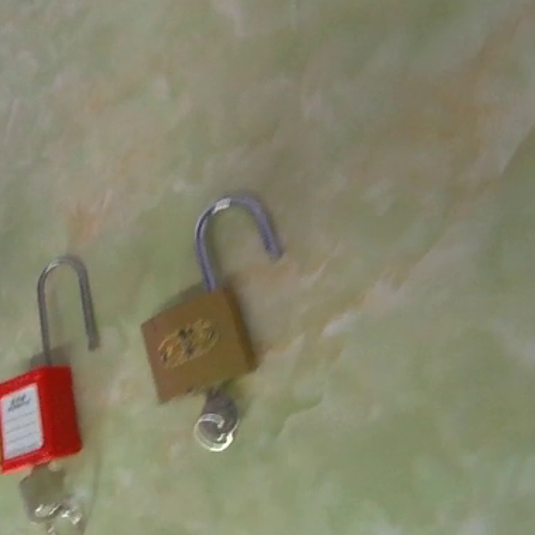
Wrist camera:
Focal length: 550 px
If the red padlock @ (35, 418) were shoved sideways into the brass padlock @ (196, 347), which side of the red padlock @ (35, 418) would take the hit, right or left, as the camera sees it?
right
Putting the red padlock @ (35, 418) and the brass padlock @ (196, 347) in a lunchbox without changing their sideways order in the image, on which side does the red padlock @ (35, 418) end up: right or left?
left
